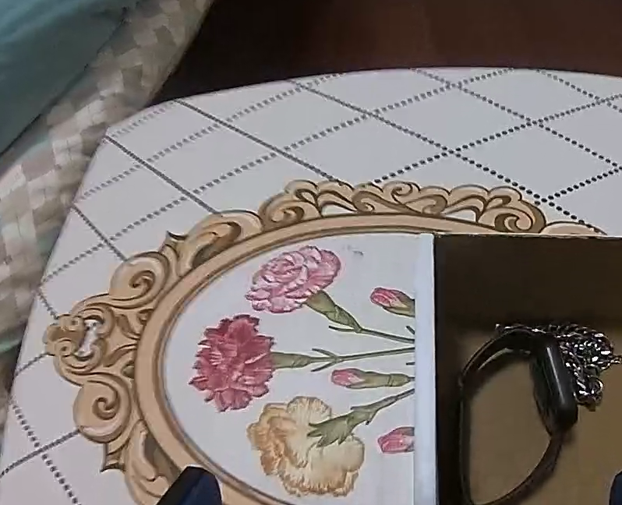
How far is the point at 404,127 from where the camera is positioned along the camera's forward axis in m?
0.295

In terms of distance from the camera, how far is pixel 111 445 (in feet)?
0.719

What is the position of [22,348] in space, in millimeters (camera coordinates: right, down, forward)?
(-193, 52, 269)

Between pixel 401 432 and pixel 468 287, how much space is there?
0.069 meters

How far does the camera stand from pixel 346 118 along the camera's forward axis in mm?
310

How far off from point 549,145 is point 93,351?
0.298 metres

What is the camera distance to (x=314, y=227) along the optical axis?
264 millimetres

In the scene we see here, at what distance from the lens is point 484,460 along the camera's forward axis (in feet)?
0.572

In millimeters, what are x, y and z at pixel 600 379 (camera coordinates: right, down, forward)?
(128, 54, 179)

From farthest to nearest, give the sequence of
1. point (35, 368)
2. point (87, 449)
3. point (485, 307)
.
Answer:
1. point (35, 368)
2. point (87, 449)
3. point (485, 307)

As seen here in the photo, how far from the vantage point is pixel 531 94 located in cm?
29.5

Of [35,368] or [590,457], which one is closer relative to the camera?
[590,457]

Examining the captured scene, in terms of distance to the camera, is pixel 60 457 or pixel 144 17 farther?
pixel 144 17

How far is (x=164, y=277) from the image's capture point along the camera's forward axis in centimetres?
27.0

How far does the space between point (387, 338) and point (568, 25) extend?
130.0 cm

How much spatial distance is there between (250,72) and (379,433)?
1133mm

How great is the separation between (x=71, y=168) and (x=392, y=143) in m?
0.276

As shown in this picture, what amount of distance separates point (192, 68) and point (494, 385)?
127.7 cm

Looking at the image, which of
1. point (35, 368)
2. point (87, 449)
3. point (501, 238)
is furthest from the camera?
point (35, 368)

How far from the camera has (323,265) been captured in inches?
9.78

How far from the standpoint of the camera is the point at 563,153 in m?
0.260

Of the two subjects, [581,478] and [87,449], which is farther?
[87,449]

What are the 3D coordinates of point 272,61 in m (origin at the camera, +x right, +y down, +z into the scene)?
(-0.117, -0.498, 1.179)
